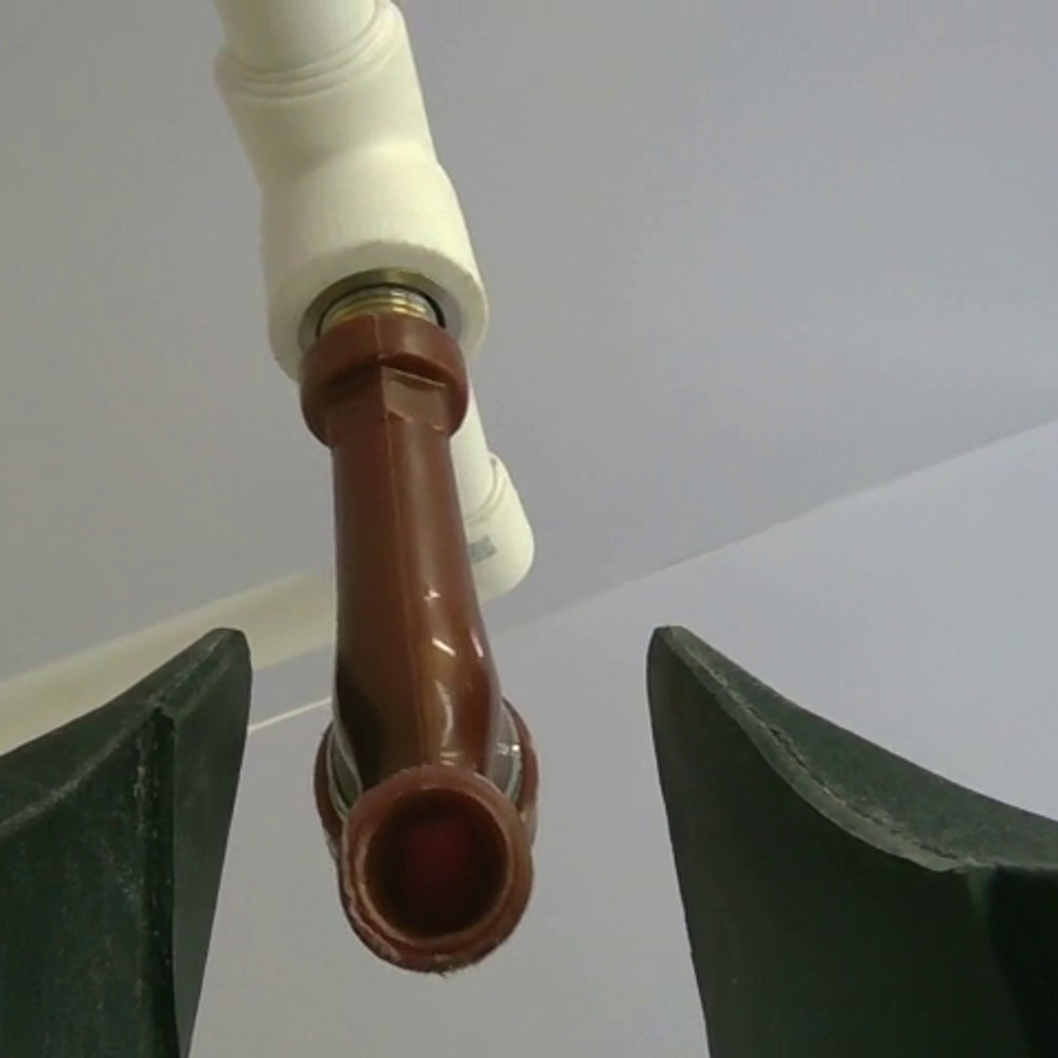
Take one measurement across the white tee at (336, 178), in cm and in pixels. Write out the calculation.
Actual size: about 3.0 cm
Edge pixels: (262, 193), (437, 158)
Size in the image = sqrt((437 - 262)^2 + (193 - 158)^2) = 178 px
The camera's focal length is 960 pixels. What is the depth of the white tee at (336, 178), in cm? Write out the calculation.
Distance = focal length * actual size / size in the image = 960 * 3.0 / 178 = 16.2 cm
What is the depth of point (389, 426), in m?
0.14
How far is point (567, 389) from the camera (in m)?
0.57
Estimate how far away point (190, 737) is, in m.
0.11
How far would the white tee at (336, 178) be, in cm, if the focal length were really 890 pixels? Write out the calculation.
Distance = focal length * actual size / size in the image = 890 * 3.0 / 178 = 15.0 cm
